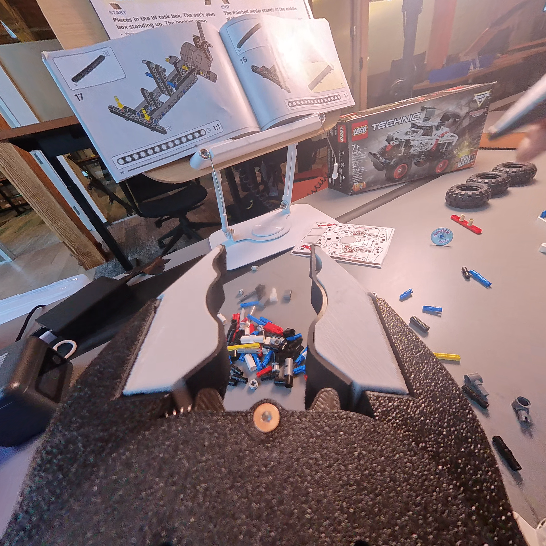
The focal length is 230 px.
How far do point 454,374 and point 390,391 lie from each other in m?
0.168

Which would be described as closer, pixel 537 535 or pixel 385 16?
pixel 537 535

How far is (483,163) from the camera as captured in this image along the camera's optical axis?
491mm

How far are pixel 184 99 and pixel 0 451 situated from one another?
0.388 meters

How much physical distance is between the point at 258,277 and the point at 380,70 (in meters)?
5.010

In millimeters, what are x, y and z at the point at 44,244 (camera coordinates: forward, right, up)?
(3038, -3026, 371)

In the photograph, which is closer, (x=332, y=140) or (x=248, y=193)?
(x=332, y=140)

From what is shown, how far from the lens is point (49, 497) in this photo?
0.144ft

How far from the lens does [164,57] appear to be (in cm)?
25.2

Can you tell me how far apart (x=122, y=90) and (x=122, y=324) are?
27.6cm

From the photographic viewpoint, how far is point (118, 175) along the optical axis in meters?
0.250

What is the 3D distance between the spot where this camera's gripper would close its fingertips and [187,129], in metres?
0.215

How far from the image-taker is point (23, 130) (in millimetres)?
1026

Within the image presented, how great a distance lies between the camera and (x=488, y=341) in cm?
19.3

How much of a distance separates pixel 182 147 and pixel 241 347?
0.237 meters

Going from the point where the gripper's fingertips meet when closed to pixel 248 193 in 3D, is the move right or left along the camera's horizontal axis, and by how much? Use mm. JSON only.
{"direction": "left", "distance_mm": 226}

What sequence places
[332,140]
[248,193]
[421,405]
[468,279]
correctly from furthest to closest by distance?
[248,193] > [332,140] > [468,279] > [421,405]

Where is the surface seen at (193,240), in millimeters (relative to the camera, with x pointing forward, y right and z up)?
(2139, -742, 307)

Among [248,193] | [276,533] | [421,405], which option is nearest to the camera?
[276,533]

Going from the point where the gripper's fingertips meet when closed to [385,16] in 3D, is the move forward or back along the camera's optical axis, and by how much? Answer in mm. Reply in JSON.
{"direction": "forward", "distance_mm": 3257}

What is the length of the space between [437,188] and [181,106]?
0.460 metres

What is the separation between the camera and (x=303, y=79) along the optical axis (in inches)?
12.91

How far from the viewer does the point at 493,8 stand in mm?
2680

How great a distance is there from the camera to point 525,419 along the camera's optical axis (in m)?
0.145

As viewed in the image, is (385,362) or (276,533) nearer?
(276,533)

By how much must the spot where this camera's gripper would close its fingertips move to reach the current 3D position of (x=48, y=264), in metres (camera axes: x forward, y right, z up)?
(2.301, -2.405, 0.078)

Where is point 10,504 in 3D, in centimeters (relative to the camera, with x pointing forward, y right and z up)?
(16.9, -19.4, -17.2)
